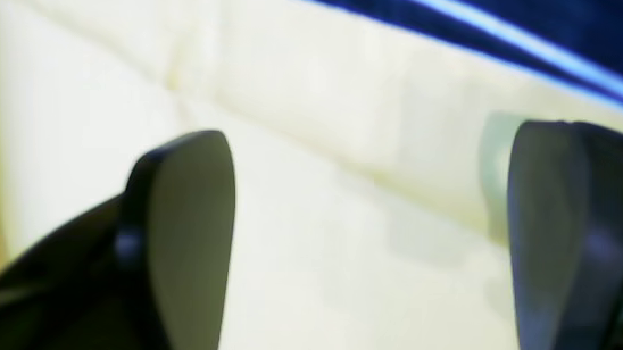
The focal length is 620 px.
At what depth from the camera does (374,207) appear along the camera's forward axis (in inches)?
9.55

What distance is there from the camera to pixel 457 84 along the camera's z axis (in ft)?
0.666

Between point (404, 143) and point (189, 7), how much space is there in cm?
12.5

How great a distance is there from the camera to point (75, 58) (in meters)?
0.363

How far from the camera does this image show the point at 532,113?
0.187m

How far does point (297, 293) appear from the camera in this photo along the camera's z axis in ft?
0.930

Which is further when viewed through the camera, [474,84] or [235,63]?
[235,63]

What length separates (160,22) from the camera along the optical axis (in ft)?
1.000

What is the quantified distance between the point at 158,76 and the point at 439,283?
17.5 centimetres

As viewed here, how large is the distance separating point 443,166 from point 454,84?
2.9 centimetres

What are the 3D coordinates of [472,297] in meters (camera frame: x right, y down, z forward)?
(0.059, 0.045, 0.219)

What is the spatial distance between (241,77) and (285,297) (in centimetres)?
10.2

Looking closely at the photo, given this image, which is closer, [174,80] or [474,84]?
[474,84]

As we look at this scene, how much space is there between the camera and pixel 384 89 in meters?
0.225

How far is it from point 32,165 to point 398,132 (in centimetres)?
29.8

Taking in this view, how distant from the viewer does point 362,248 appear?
0.251 metres

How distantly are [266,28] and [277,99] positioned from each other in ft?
0.094

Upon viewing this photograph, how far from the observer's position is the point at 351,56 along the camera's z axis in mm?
232

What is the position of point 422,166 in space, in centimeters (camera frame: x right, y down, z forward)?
(4.1, -0.3, 22.2)

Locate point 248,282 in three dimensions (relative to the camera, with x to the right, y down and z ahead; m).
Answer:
(-0.030, 0.053, 0.306)
